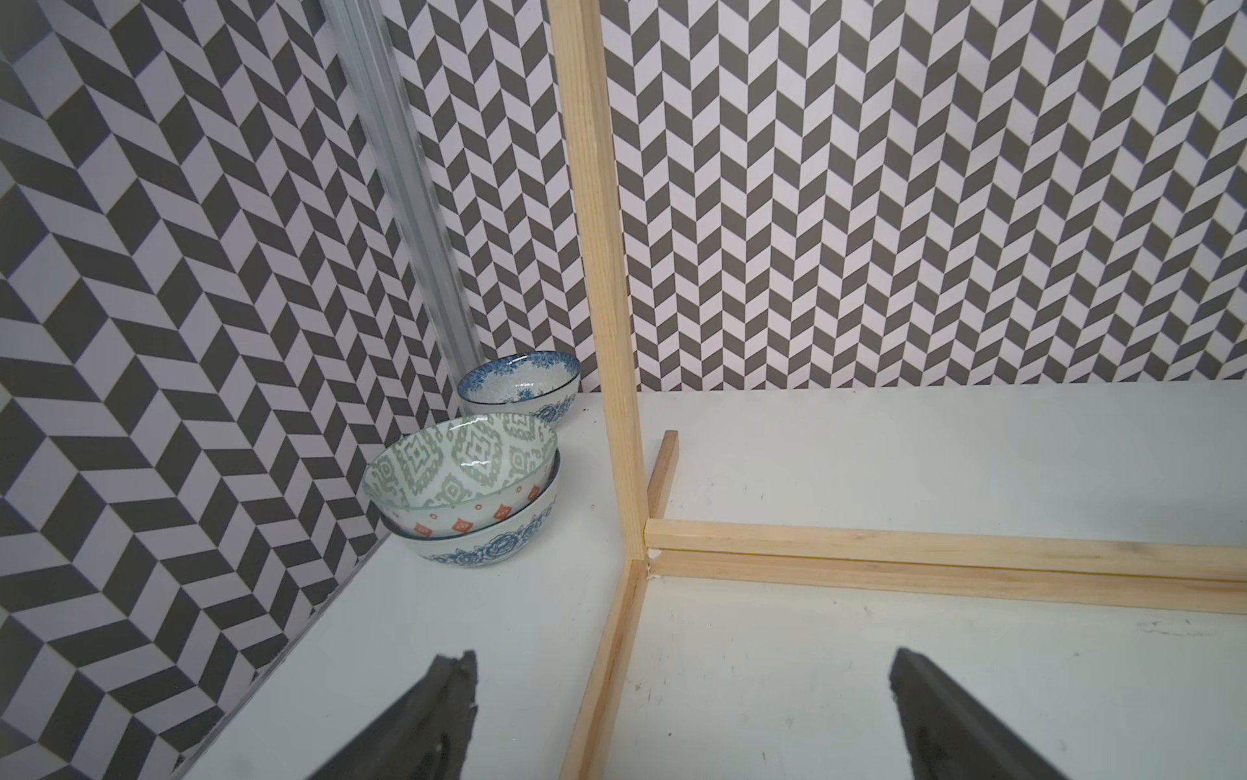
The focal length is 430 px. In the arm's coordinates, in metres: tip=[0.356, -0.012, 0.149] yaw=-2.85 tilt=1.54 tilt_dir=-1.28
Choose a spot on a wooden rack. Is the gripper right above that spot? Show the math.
Wooden rack: pixel (606, 270)
Where the gripper would land: below the image
Gap right in the image ≈ -0.020 m
Gap up in the image ≈ 0.151 m
Image right, in the arm's axes = (cos(yaw), sin(yaw)) = (cos(-2.85), sin(-2.85)) = (-0.958, -0.287)
Image up, in the arm's axes = (-sin(yaw), cos(yaw)) = (0.287, -0.958)
Move = gap right × image right + gap up × image up = -0.020 × (-0.958, -0.287) + 0.151 × (0.287, -0.958) = (0.062, -0.139) m
New position = tip + move = (0.356, -0.012) + (0.062, -0.139) = (0.418, -0.151) m
Length of the move = √(0.062² + (-0.139)²) = 0.152 m
Lined up (within 0.02 m)? 0.152 ≥ 0.02, so no
